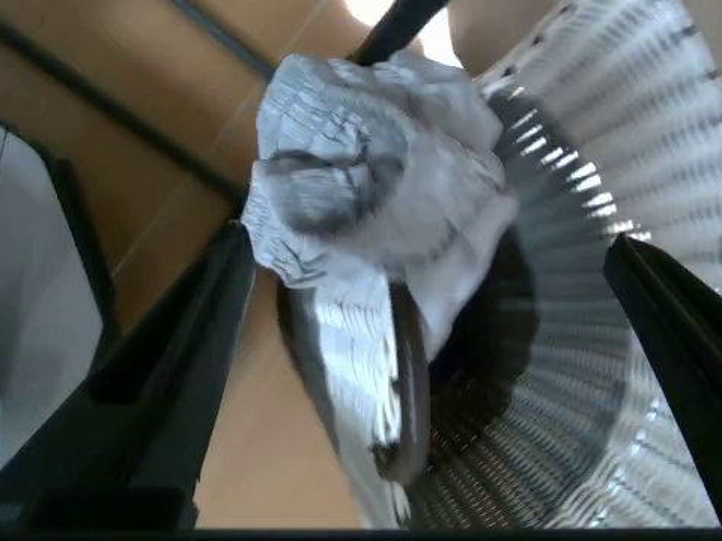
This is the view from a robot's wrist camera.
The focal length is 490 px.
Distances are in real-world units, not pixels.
**Question:** How long would a straight line from the spot at column 585, row 471 to the spot at column 551, row 314 be?
**Answer:** around 18.1 cm

**Question:** Distance of the spot at column 585, row 471 from the lens?
**Answer:** around 47.3 cm

**Question:** Estimate the distance between the camera and the spot at column 124, row 50.
**Answer:** around 60.5 cm

**Question:** The spot at column 617, row 50 — depth?
**Answer:** around 35.6 cm

**Question:** Could you estimate how far the spot at column 551, row 314 is from the camera?
**Answer:** around 57.5 cm

**Question:** At what distance from the camera does the spot at column 131, row 299 appear?
**Answer:** around 65.0 cm

**Question:** Identify whichever of the spot at column 630, row 53 and the spot at column 307, row 436 lies farther from the camera.
**Answer:** the spot at column 307, row 436

